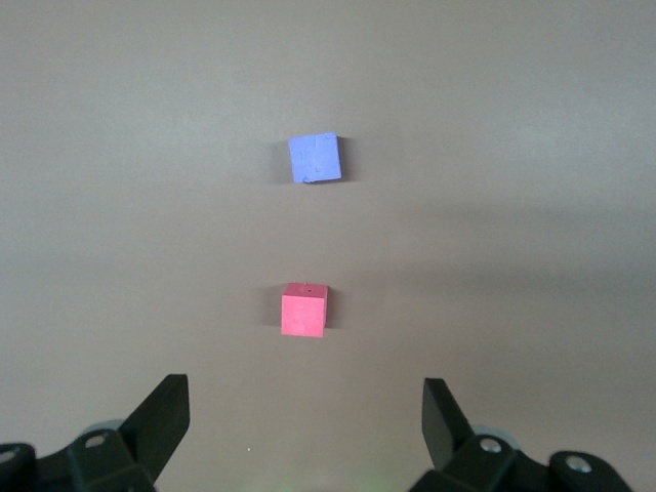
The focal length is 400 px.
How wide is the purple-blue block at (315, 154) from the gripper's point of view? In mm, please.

61

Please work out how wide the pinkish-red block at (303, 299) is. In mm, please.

61

